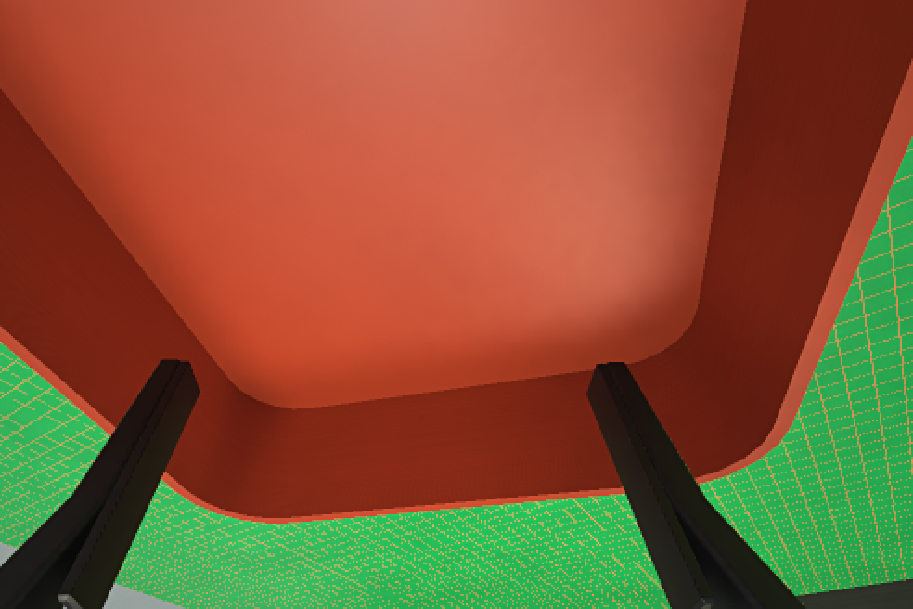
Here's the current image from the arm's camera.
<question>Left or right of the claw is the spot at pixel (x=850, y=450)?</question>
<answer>right</answer>
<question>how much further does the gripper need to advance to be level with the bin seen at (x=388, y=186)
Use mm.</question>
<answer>99</answer>
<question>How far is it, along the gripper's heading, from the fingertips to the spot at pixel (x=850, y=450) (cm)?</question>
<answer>10.7</answer>
